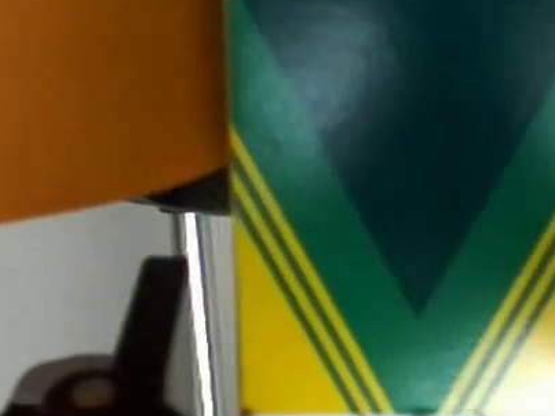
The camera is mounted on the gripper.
The green-and-yellow crayon box located at (420, 137) is at a depth of 0.144 m.
Measured from the camera, the point at (416, 314) is 0.151 m away.
The point at (406, 305) lies at roughly 0.151 m from the camera.
The point at (387, 54) appears at a camera distance of 0.142 m.
